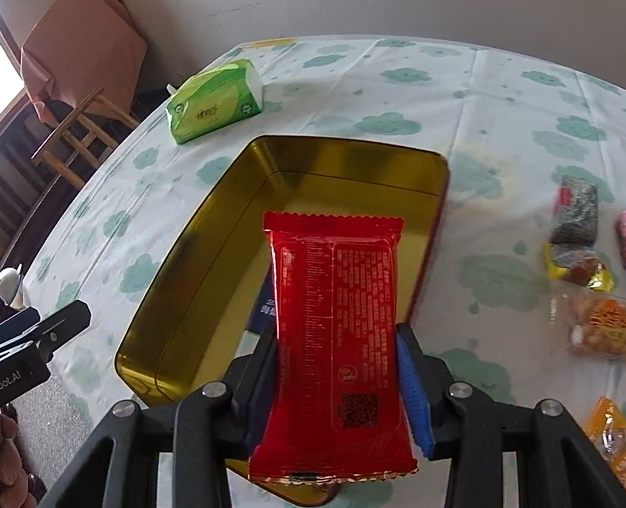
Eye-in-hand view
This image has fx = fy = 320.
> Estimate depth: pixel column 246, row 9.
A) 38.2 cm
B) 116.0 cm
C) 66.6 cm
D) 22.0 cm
B
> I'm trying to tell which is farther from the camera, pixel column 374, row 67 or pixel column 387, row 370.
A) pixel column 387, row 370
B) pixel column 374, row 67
B
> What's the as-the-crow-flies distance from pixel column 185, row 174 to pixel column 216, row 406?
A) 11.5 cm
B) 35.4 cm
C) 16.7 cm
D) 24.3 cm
B
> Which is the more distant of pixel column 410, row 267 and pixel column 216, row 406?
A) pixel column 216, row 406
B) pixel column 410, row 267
B
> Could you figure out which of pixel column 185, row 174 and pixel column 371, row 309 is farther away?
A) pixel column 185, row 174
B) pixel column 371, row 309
A
